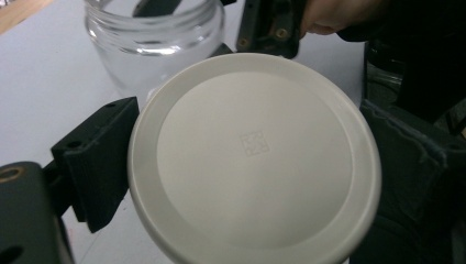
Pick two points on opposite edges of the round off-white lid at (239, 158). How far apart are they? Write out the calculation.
Actual span ≈ 8.1 cm
Endpoints: (129, 158), (378, 158)
Span in pixels = 378 − 129 = 249 px
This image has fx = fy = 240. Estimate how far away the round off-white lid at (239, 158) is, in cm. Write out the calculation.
Distance = focal length × actual span ÷ span in pixels = 240 × 8.1 ÷ 249 = 7.8 cm
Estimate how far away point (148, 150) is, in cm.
7.9
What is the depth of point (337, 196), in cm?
7.3
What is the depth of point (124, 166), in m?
0.082
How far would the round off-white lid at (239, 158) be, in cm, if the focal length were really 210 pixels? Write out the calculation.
Distance = focal length × actual span ÷ span in pixels = 210 × 8.1 ÷ 249 = 6.8 cm
